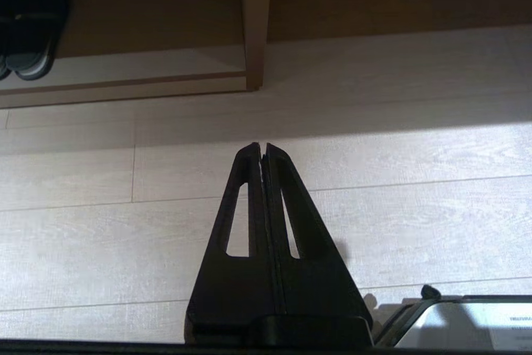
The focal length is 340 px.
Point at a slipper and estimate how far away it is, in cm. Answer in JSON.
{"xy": [38, 25], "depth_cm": 75.5}
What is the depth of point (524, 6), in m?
0.851
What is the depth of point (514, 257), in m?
0.646
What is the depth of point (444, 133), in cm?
74.2
